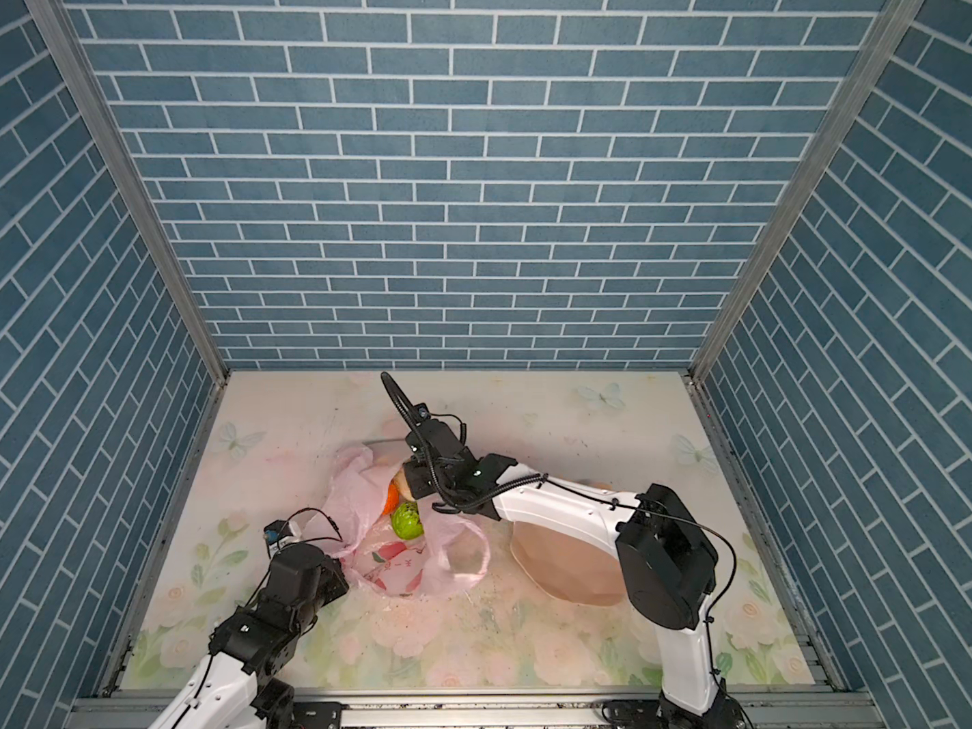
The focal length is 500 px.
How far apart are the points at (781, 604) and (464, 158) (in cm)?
96.3
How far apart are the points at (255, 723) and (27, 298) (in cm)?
63.6
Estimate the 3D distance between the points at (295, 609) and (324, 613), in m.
0.238
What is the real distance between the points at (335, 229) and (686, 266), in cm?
72.4
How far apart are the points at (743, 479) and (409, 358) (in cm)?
80.7
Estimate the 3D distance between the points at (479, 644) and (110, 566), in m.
0.643
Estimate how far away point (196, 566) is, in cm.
91.9
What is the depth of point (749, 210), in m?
0.957
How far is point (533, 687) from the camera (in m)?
0.798
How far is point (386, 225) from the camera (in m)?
0.971
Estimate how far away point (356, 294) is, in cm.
110.0
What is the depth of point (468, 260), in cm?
103.4
